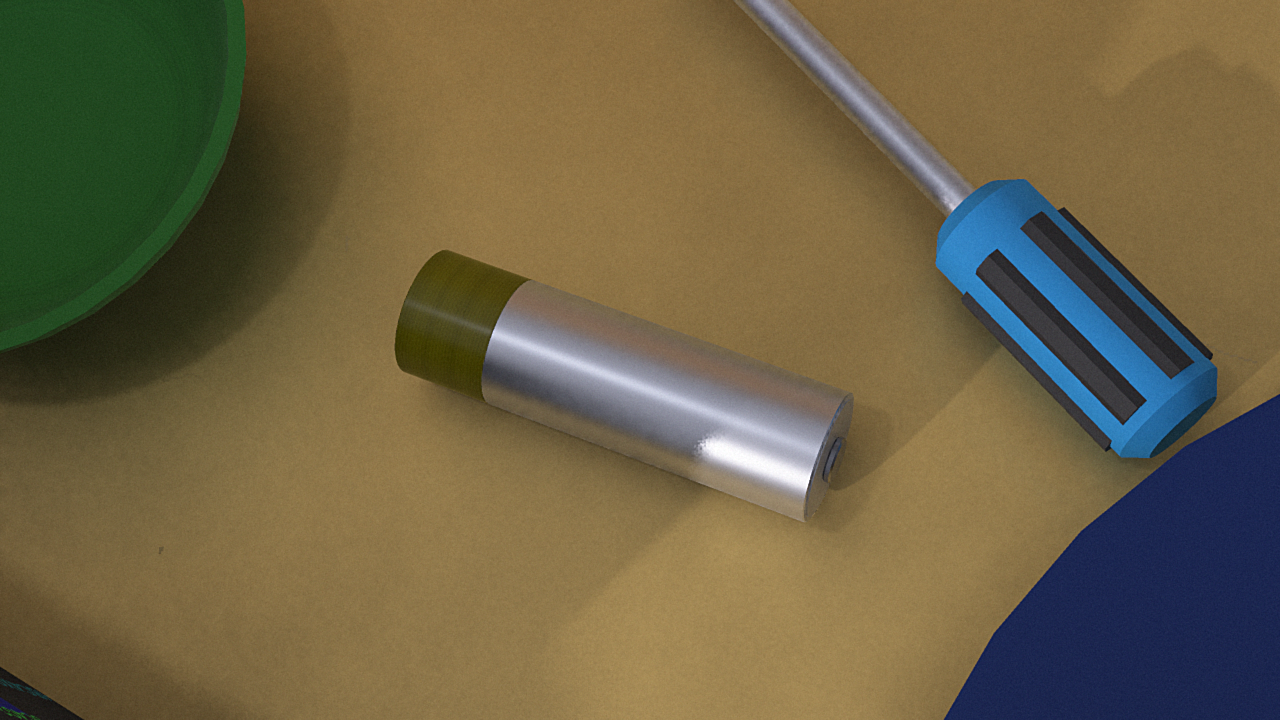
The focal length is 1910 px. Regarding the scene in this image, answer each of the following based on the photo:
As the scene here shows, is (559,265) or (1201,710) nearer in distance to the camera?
(1201,710)

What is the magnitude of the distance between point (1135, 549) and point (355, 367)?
130mm

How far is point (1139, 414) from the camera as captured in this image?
0.907 ft

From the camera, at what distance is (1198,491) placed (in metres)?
0.267

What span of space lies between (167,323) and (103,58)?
52 millimetres

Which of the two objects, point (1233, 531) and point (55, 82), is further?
point (55, 82)

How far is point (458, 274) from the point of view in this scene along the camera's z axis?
0.980ft

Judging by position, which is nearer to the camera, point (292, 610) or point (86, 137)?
point (292, 610)

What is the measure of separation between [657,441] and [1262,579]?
8.9 cm

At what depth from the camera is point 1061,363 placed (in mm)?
283

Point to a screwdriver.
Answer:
[1031, 273]

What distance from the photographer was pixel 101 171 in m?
0.333

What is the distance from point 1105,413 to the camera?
280 mm

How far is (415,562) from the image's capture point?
30.6 centimetres

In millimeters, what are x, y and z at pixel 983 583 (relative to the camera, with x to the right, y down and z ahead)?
(52, 34, 291)

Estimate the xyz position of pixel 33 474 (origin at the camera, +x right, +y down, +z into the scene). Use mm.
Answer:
(-102, 19, 321)

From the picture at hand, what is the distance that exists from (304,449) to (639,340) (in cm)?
6.3

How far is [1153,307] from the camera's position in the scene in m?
0.284
